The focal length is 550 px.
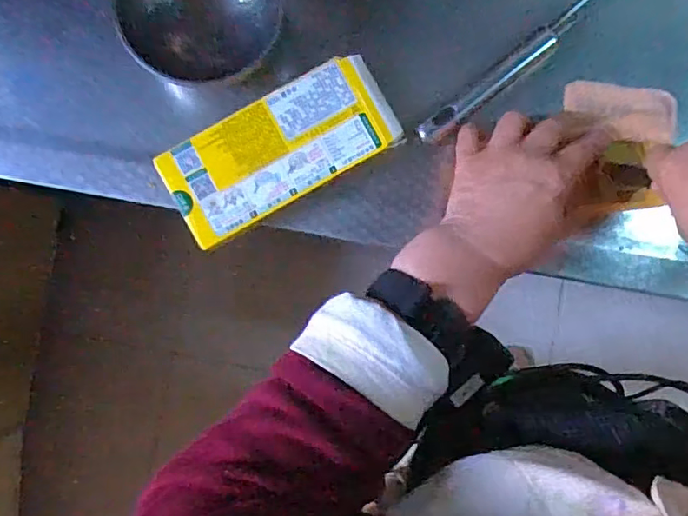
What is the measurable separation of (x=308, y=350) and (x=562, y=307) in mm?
228

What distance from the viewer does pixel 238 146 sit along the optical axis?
38.3 cm

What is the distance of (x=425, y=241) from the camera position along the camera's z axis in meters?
0.331

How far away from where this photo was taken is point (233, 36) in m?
0.382

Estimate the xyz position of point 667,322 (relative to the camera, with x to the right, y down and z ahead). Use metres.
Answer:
(0.240, 0.048, 0.407)

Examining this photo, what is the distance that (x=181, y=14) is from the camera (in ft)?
1.199

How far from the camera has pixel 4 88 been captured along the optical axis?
0.400 metres

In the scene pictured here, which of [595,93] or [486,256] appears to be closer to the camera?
[486,256]

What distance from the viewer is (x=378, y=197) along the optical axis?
16.23 inches

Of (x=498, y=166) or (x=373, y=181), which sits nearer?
(x=498, y=166)

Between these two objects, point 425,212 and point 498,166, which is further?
point 425,212

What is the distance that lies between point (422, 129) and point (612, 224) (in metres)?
0.162

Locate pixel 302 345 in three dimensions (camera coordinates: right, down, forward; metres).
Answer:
(-0.023, 0.049, 0.310)

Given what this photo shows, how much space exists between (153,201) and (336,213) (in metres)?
0.138

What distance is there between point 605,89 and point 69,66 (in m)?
0.394

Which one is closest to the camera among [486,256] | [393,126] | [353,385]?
[353,385]

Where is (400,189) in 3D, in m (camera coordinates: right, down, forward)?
(0.043, -0.051, 0.412)

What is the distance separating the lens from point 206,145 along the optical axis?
382mm

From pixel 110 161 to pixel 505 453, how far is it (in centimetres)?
33.6

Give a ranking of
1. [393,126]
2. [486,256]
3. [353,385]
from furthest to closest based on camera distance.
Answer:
[393,126] → [486,256] → [353,385]

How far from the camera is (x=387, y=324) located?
29.7cm

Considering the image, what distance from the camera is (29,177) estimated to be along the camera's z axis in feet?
1.313

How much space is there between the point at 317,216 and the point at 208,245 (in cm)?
8.2
